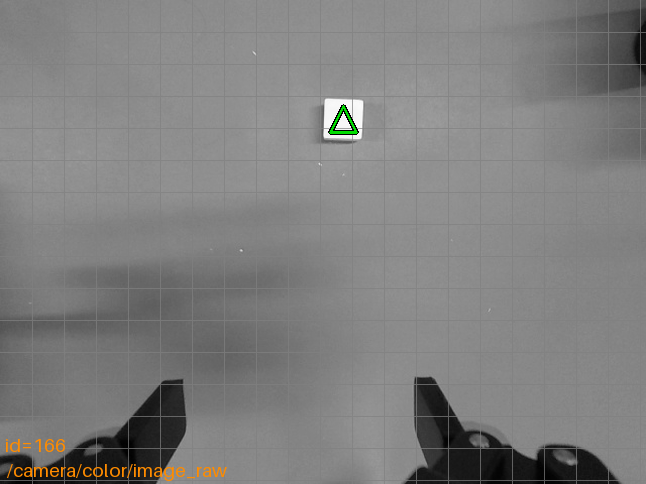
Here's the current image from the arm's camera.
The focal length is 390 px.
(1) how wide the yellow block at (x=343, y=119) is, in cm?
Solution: 5.0
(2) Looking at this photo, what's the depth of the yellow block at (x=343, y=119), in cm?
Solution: 50.0
